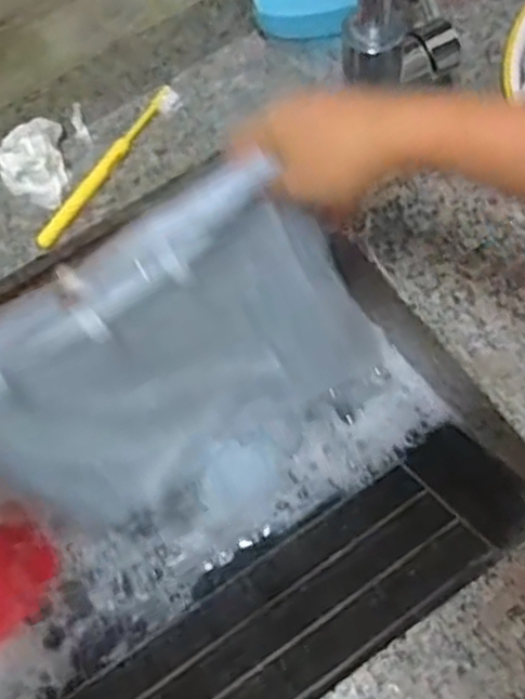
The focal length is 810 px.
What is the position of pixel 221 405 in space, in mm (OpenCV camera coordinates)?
(-32, 45, 653)

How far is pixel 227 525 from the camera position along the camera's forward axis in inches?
25.35

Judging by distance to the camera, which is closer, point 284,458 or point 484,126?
point 484,126

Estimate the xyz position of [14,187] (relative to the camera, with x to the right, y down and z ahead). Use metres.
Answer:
(-0.198, -0.130, 0.675)

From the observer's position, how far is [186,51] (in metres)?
0.710

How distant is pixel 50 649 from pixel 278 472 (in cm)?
21.7

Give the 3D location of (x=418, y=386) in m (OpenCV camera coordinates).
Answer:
(0.133, 0.032, 0.675)

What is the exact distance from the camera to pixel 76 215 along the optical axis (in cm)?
66.4

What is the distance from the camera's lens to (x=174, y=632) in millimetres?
604

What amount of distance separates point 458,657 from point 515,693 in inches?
1.58

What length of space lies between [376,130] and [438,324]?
248mm

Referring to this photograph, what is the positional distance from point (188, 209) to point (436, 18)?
0.295 metres

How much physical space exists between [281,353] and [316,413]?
0.086 metres

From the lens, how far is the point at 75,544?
0.657 metres

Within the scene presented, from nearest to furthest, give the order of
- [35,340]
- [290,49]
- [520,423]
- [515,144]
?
[515,144], [35,340], [520,423], [290,49]

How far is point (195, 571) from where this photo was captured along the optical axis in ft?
2.081

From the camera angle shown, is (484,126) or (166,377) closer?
(484,126)

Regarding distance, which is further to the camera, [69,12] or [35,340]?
[69,12]

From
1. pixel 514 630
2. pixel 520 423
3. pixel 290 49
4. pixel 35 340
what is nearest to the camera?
pixel 35 340

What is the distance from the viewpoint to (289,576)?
618 millimetres

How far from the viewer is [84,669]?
60.7cm

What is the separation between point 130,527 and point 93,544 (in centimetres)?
3.1

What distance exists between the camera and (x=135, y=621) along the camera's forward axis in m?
0.618
